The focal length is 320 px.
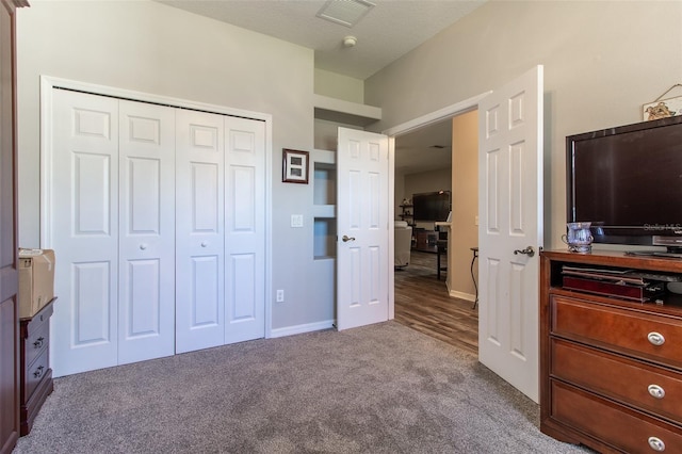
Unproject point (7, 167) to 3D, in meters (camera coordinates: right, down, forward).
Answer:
(-1.50, -0.27, 1.45)

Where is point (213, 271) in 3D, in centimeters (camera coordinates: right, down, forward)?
(-109, 38, 278)

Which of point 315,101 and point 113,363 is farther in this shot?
point 315,101

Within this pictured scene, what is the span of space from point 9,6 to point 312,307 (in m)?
2.82

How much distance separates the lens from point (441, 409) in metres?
1.85

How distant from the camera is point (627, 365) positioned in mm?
1342

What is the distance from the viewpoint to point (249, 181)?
2930 millimetres

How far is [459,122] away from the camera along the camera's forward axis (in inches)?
186

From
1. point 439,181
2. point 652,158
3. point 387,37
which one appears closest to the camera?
point 652,158

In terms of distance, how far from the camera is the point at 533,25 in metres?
2.16

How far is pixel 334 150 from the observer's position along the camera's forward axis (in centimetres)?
367

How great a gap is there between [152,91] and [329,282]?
2291 mm

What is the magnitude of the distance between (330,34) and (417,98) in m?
1.01

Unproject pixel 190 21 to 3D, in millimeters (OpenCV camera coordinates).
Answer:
(-1243, -1691, 2666)

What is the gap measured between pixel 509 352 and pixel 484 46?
89.3 inches

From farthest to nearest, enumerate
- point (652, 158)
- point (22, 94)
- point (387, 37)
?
point (387, 37) → point (22, 94) → point (652, 158)

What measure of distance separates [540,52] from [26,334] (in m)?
3.46

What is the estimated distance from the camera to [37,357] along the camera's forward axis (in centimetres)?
191

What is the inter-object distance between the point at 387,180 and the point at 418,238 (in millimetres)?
7047

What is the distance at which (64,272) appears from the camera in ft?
7.45

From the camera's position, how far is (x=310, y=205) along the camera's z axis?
324 cm

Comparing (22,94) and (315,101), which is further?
(315,101)
